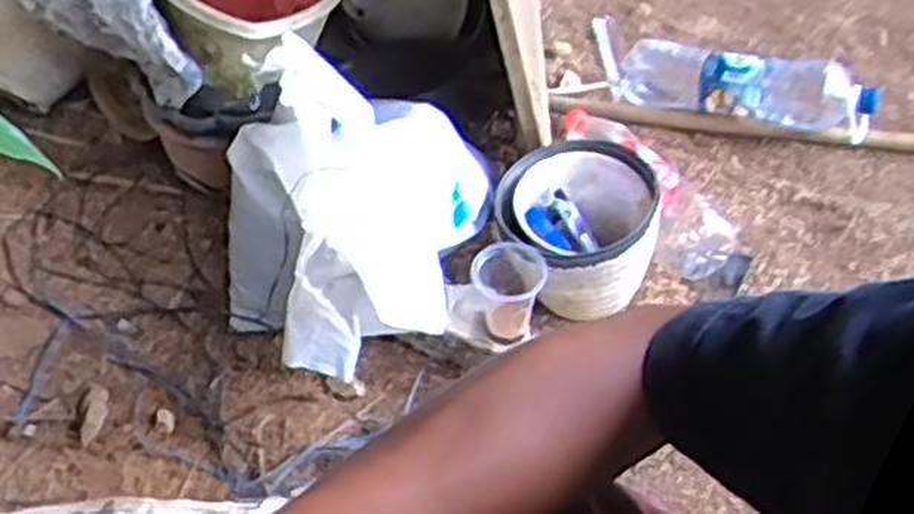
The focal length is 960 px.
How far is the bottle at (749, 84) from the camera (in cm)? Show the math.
Opposite edges: (620, 69), (879, 101)
True size ~ 34.3 cm
Size in pixels = sqrt((879 - 620)**2 + (101 - 69)**2) = 261 px
Depth = focal length * true size / size in pixels = 960 * 34.3 / 261 = 126.2 cm
